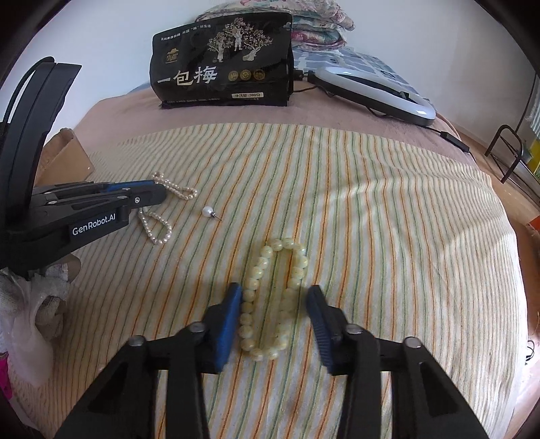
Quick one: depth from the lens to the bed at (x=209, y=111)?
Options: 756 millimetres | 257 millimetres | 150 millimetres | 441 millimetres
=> 257 millimetres
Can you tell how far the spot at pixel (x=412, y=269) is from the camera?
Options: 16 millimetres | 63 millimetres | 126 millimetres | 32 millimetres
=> 126 millimetres
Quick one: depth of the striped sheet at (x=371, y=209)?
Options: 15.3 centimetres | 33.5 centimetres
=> 15.3 centimetres
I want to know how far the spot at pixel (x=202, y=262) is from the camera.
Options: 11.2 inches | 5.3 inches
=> 5.3 inches
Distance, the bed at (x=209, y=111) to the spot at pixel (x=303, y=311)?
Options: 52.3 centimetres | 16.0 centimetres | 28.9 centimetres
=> 28.9 centimetres
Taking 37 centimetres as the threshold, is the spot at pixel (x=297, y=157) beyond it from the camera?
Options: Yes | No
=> No
